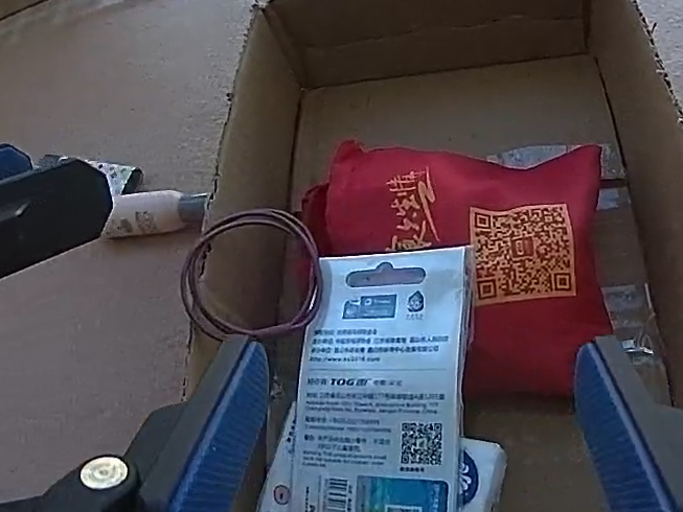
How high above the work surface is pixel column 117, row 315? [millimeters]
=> 0mm
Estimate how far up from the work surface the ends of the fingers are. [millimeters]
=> 120mm
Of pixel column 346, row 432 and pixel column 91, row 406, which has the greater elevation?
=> pixel column 346, row 432
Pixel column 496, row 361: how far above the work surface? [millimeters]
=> 40mm
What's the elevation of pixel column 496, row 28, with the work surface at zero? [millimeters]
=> 27mm
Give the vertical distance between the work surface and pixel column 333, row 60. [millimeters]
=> 22mm
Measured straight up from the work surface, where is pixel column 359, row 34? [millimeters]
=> 34mm
